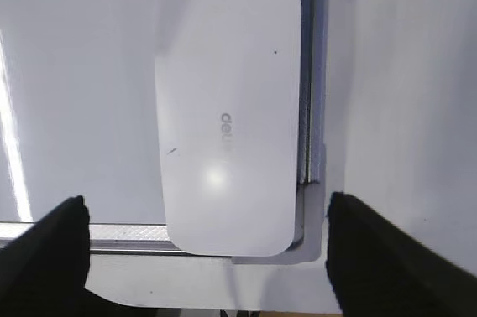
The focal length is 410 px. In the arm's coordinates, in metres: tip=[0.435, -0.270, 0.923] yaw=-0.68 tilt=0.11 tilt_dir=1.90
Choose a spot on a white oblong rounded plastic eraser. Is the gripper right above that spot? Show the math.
White oblong rounded plastic eraser: pixel (229, 112)
Where the gripper would land: (217, 139)
Offset right in the picture ~ 0.006 m
Offset up in the picture ~ 0.012 m
Picture right, in the arm's axes = (cos(yaw), sin(yaw)) = (cos(-0.68), sin(-0.68)) = (0.778, -0.629)
Picture up, in the arm's axes = (-sin(yaw), cos(yaw)) = (0.629, 0.778)
Move = offset right * picture right + offset up * picture up = 0.006 * (0.778, -0.629) + 0.012 * (0.629, 0.778) = (0.012, 0.006) m
New position = tip + move = (0.435, -0.270) + (0.012, 0.006) = (0.447, -0.264) m
Length of the move = sqrt(0.012**2 + 0.006**2) = 0.013 m
Lined up (within 0.02 m)? 0.013 < 0.02, so yes
